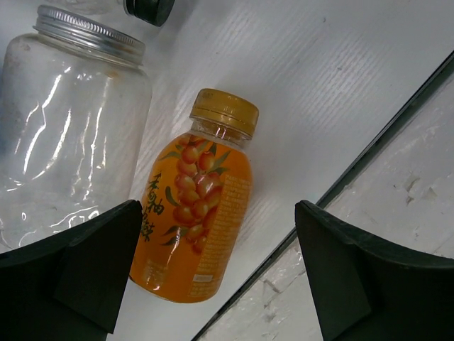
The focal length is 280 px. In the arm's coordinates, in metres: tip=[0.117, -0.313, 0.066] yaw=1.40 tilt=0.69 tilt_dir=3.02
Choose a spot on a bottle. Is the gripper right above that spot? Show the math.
Bottle: at (197, 192)
Going straight down, the gripper lands at: (218, 204)
Error right in the picture ≈ -0.011 m
Error up in the picture ≈ 0.008 m
Picture right, in the arm's axes = (cos(yaw), sin(yaw)) = (cos(1.40), sin(1.40)) = (0.170, 0.985)
Picture up, in the arm's axes = (-sin(yaw), cos(yaw)) = (-0.985, 0.170)
Move = error right * picture right + error up * picture up = -0.011 * (0.170, 0.985) + 0.008 * (-0.985, 0.170) = (-0.010, -0.009) m
Target = tip + move = (0.117, -0.313) + (-0.010, -0.009) = (0.107, -0.322) m
Distance to move = sqrt((-0.010)^2 + (-0.009)^2) = 0.013 m
Lined up (within 0.02 m)? 0.013 < 0.02, so yes
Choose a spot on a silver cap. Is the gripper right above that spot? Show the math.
Silver cap: at (57, 23)
Going straight down, the gripper lands at: (218, 204)
Error right in the picture ≈ -0.073 m
Error up in the picture ≈ 0.090 m
Picture right, in the arm's axes = (cos(yaw), sin(yaw)) = (cos(1.40), sin(1.40)) = (0.170, 0.985)
Picture up, in the arm's axes = (-sin(yaw), cos(yaw)) = (-0.985, 0.170)
Move = error right * picture right + error up * picture up = -0.073 * (0.170, 0.985) + 0.090 * (-0.985, 0.170) = (-0.101, -0.057) m
Target = tip + move = (0.117, -0.313) + (-0.101, -0.057) = (0.016, -0.370) m
Distance to move = sqrt((-0.101)^2 + (-0.057)^2) = 0.116 m
Lined up (within 0.02 m)? 0.116 >= 0.02, so no
